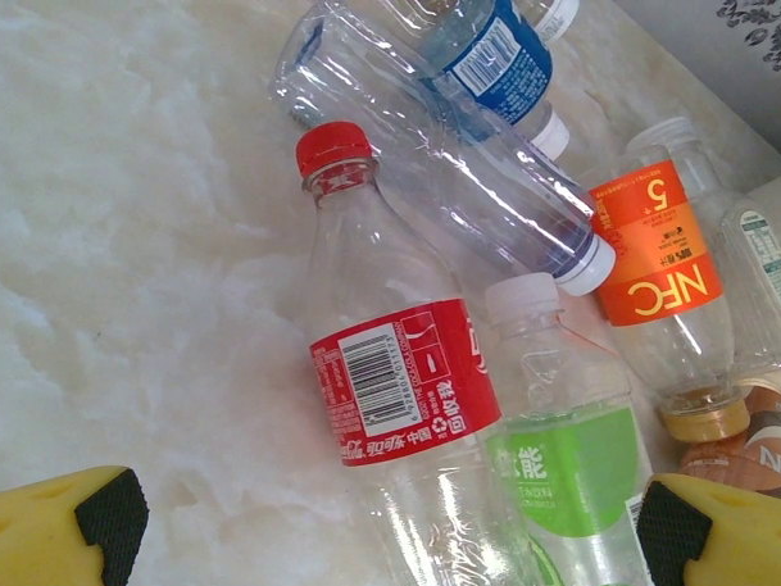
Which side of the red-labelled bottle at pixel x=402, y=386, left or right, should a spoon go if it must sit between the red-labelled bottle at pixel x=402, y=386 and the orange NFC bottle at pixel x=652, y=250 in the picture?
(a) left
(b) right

(b) right

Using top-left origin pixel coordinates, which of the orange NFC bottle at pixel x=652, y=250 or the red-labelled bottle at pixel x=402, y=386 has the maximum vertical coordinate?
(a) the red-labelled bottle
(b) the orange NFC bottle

(a) the red-labelled bottle

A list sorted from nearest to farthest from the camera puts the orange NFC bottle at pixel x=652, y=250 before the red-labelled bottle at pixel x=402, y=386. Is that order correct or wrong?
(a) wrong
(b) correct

(a) wrong

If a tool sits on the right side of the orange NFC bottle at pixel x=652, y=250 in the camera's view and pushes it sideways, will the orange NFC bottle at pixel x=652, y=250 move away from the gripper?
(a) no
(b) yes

(a) no

